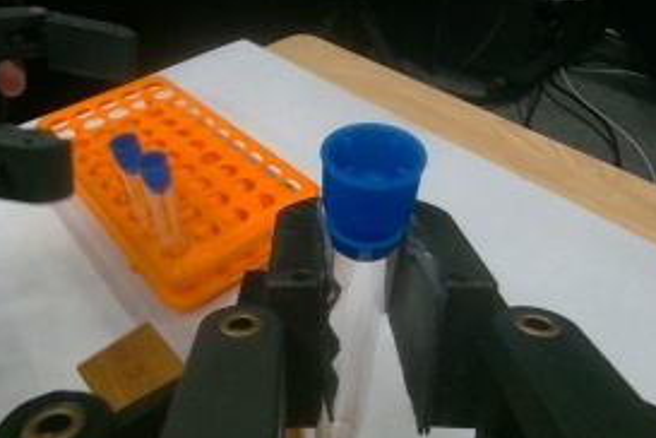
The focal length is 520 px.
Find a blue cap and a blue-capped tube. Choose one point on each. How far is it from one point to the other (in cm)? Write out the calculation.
Blue cap: pixel (373, 152), depth: about 7.4 cm
Blue-capped tube: pixel (157, 174), depth: about 27.2 cm
Gap across the image: about 8.8 cm
Depth gap = 27.2 - 7.4 = 19.8 cm
Distance = sqrt(gap across the image^2 + depth gap^2) = sqrt(8.8^2 + 19.8^2) = 21.7 cm
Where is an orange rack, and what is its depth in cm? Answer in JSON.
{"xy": [239, 184], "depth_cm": 37.3}
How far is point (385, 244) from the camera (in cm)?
7.8
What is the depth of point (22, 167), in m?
0.160
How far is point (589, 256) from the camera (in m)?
0.364
